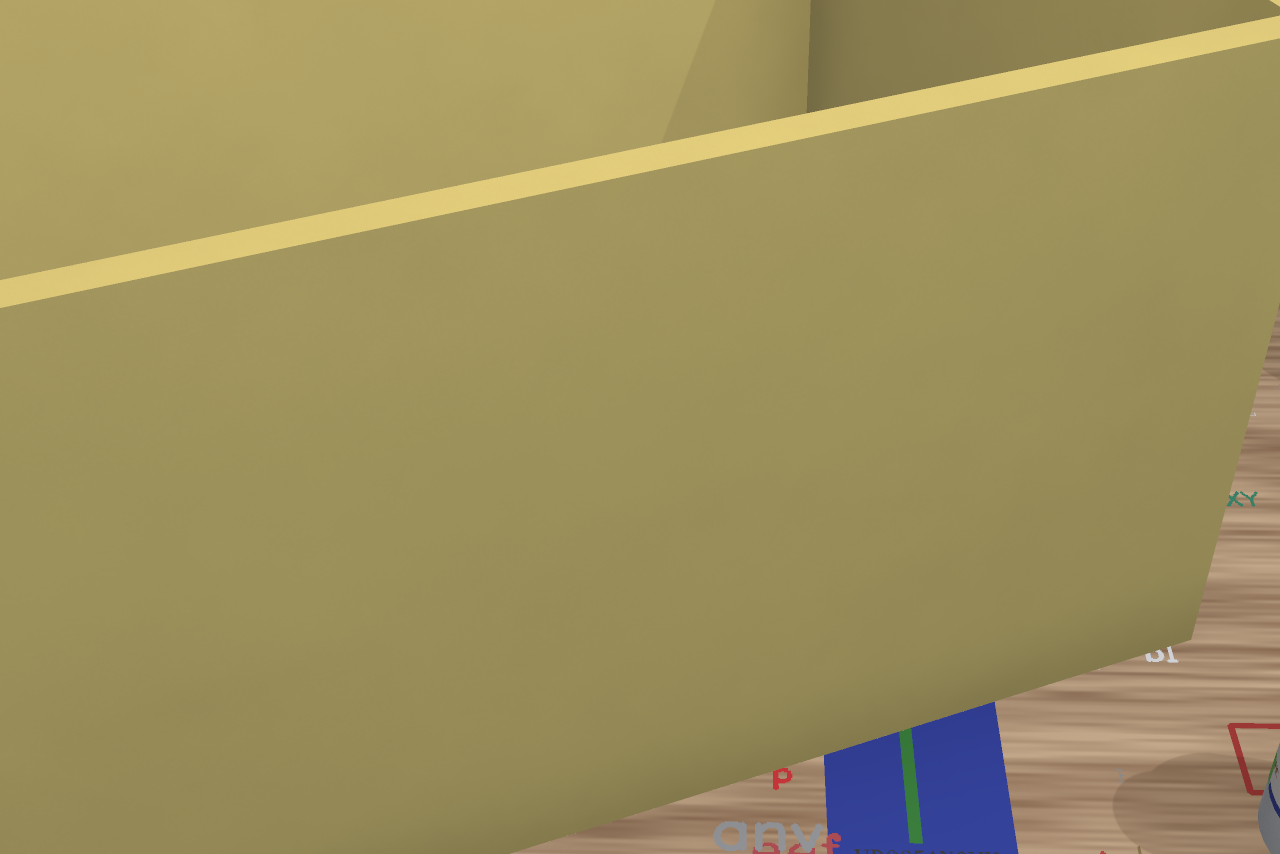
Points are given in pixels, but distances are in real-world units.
How far does point x=974, y=182 sit from point x=1240, y=583?
24.0 cm
What's the distance from my viewpoint to point x=1257, y=104?
40.5 cm.
What distance separates point x=890, y=674 from point x=1275, y=335?
Around 28.0 cm, point to point.
camera to point x=1240, y=583 distance pls
55.8 cm.
